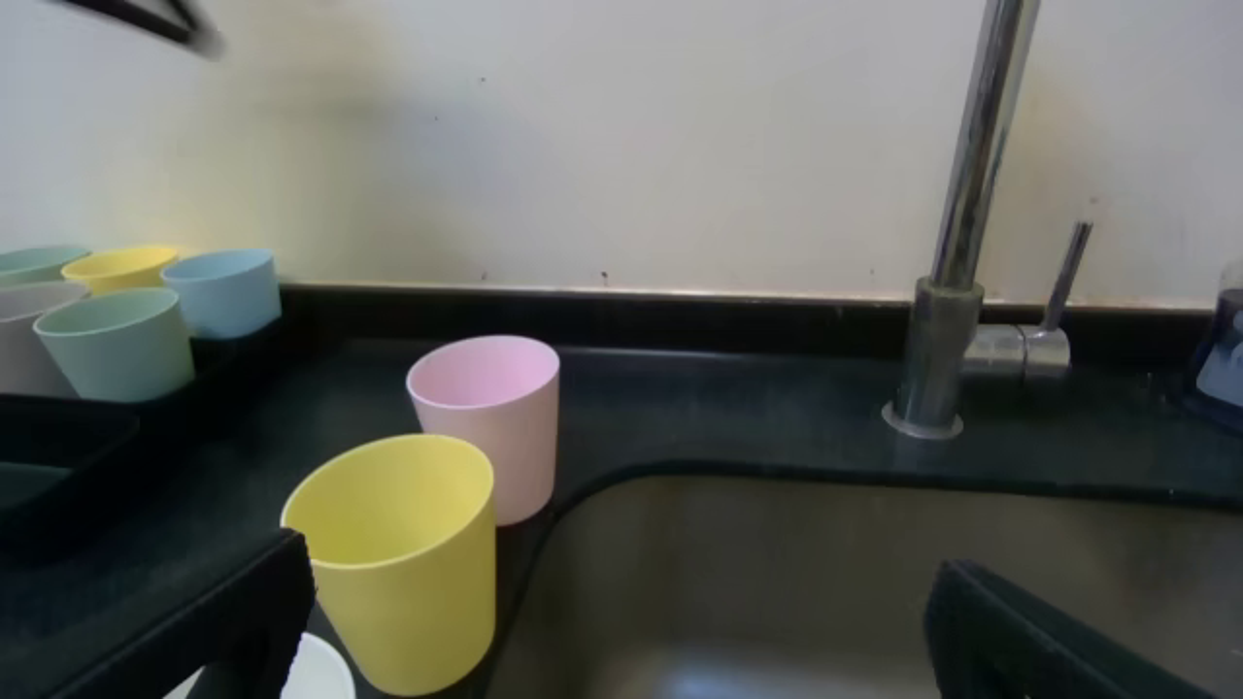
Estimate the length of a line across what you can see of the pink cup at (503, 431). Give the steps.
Real span ≈ 6.7 cm
Opposite edges: (424, 431), (556, 431)
Apparent span = 556 − 424 = 132 px
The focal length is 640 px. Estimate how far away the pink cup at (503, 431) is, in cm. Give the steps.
Distance from the camera = focal length × real span / apparent span = 640 × 6.7 / 132 = 32.5 cm
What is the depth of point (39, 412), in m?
0.396
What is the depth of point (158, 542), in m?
0.340
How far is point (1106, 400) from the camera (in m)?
0.447
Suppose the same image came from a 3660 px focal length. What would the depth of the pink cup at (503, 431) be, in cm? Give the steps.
Distance from the camera = focal length × real span / apparent span = 3660 × 6.7 / 132 = 185.8 cm
